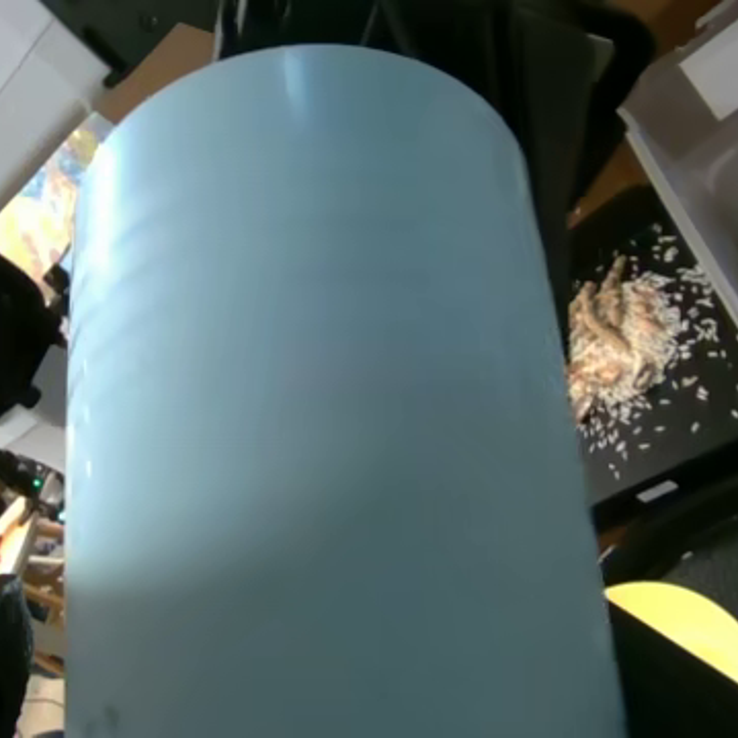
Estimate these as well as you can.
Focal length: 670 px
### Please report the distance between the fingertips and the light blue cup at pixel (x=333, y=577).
The light blue cup at pixel (x=333, y=577) lies roughly 0.038 meters from the fingertips.

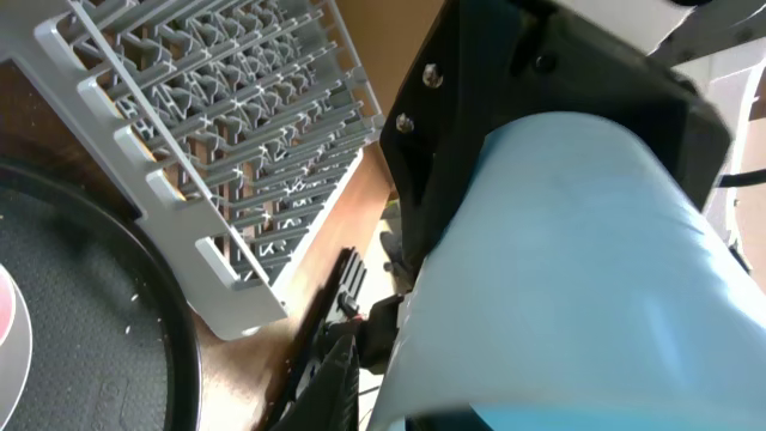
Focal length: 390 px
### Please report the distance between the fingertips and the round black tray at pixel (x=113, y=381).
The round black tray at pixel (x=113, y=381) lies roughly 0.332 meters from the fingertips.

